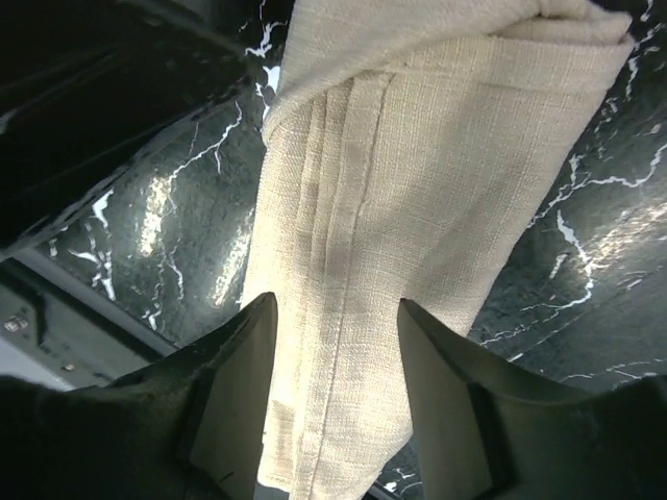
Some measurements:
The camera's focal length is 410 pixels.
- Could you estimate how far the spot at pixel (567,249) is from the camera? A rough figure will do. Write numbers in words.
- fourteen centimetres
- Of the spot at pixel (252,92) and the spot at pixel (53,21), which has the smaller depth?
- the spot at pixel (53,21)
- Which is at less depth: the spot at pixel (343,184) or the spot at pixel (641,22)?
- the spot at pixel (641,22)
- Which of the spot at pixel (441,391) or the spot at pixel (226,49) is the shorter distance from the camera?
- the spot at pixel (441,391)
